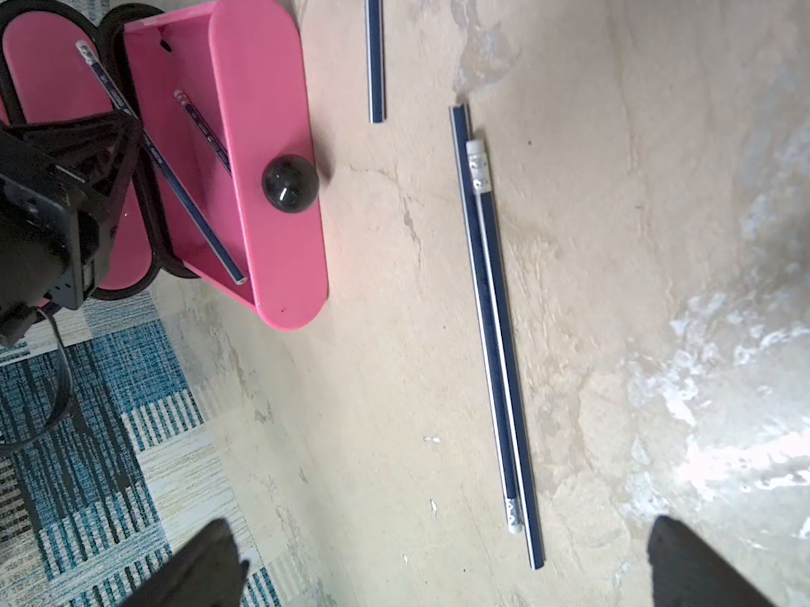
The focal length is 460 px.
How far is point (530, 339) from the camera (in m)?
0.196
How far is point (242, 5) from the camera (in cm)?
23.1
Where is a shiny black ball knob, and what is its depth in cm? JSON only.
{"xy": [289, 174], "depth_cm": 25.3}
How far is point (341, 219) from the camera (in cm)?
28.0
